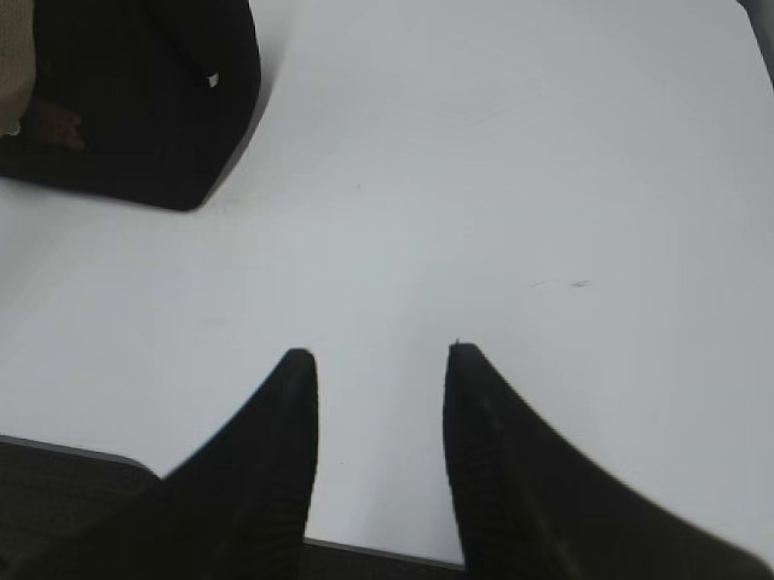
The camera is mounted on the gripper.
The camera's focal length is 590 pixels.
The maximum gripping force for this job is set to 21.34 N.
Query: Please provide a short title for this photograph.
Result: Gripper above a mostly empty surface
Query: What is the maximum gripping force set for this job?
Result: 21.34 N
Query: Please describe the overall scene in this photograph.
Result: Two dark gripper fingers extend from the bottom of the view over a pale, smooth surface that is largely bare apart from a few faint marks. A black object, only partly in view, occupies the upper left corner, with something tan and brownish visible beside or within it. A dark area lies beyond the edge of the surface at the bottom of the view.
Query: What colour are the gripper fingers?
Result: The gripper fingers are black.
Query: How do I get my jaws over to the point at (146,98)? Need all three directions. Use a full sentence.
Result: The gripper-frame move from the fingertips to the point at (146,98) is 5.8 in left, 0.5 in up and 11.8 in forward.
